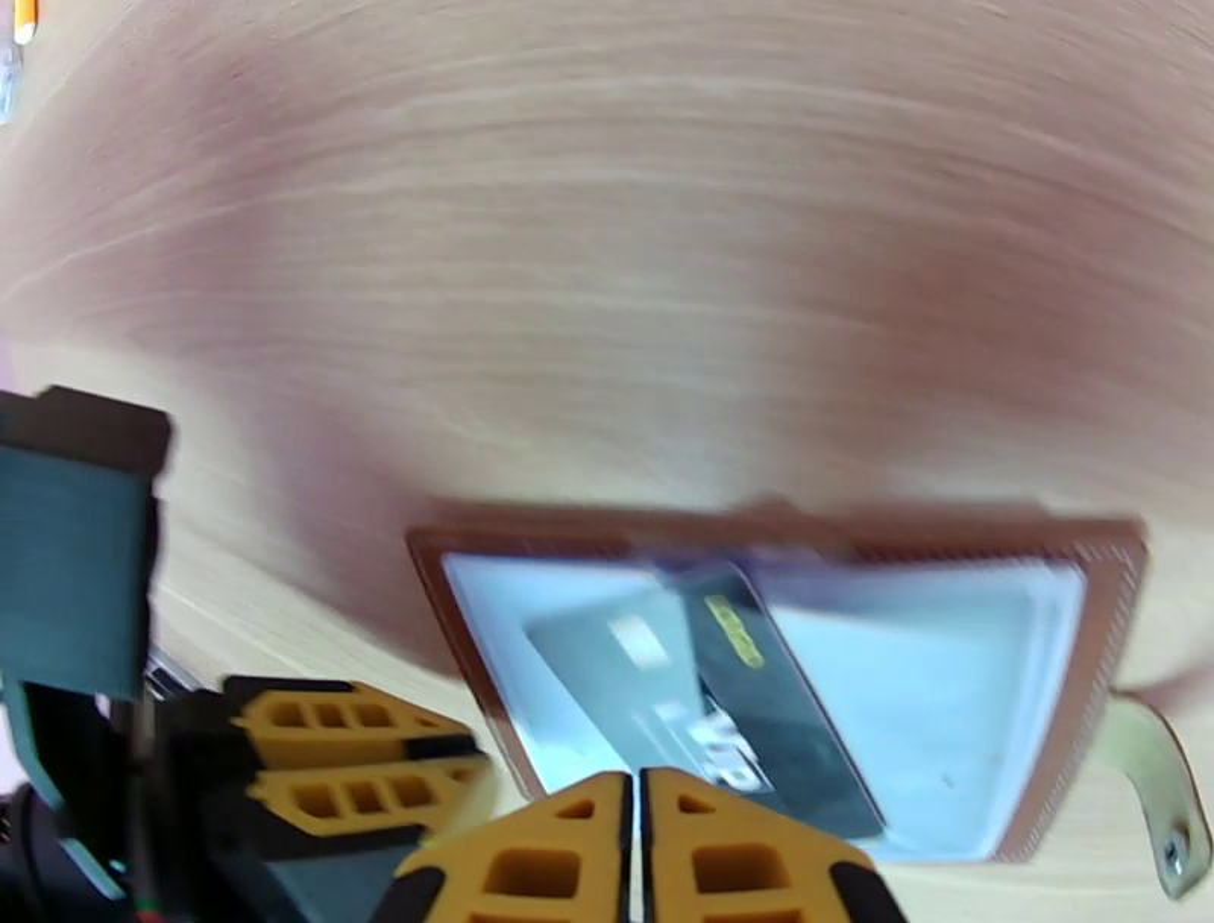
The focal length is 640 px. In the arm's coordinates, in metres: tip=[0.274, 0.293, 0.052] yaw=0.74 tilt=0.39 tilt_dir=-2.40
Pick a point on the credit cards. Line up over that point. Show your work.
Credit cards: pixel (712, 682)
Spot straight below the gripper: (717, 634)
Error right in the image ≈ 0.000 m
Error up in the image ≈ -0.012 m
Image right, in the arm's axes = (cos(yaw), sin(yaw)) = (cos(0.74), sin(0.74)) = (0.738, 0.674)
Image up, in the arm's axes = (-sin(yaw), cos(yaw)) = (-0.674, 0.738)
Move = error right · image right + error up · image up = 0.000 · (0.738, 0.674) + (-0.012) · (-0.674, 0.738) = (0.008, -0.009) m
New position = tip + move = (0.274, 0.293) + (0.008, -0.009) = (0.282, 0.284) m
Distance to move = √(0.008² + (-0.009)²) = 0.012 m
Lined up already (within 0.02 m)? 0.012 < 0.02, so yes
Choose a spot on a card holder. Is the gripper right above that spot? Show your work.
Card holder: pixel (1116, 609)
Spot straight below the gripper: (717, 634)
Error right in the image ≈ 0.080 m
Error up in the image ≈ 0.021 m
Image right, in the arm's axes = (cos(yaw), sin(yaw)) = (cos(0.74), sin(0.74)) = (0.738, 0.674)
Image up, in the arm's axes = (-sin(yaw), cos(yaw)) = (-0.674, 0.738)
Move = error right · image right + error up · image up = 0.080 · (0.738, 0.674) + 0.021 · (-0.674, 0.738) = (0.045, 0.069) m
New position = tip + move = (0.274, 0.293) + (0.045, 0.069) = (0.319, 0.362) m
Distance to move = √(0.045² + 0.069²) = 0.082 m
Lined up (within 0.02 m)? 0.082 ≥ 0.02, so no
